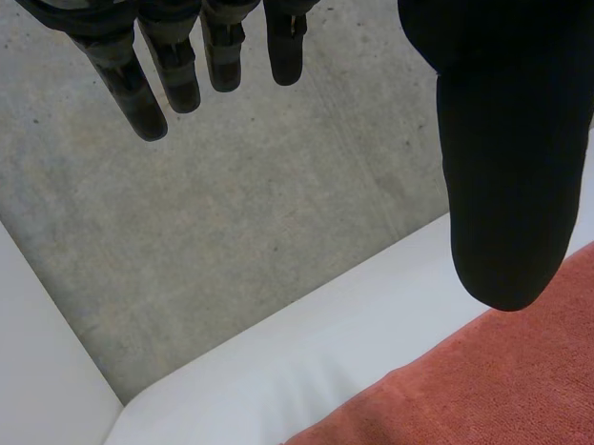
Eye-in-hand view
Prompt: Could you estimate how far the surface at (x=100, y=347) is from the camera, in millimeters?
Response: About 637 mm from the camera.

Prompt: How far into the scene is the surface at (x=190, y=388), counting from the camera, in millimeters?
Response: Estimated at 554 mm.

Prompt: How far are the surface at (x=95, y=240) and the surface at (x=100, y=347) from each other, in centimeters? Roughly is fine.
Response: Best guess: 18 cm.

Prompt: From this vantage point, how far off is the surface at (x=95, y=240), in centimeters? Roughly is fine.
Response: 63 cm, roughly.

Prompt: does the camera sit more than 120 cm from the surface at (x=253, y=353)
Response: No.

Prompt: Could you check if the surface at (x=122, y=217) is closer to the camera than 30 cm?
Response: No.

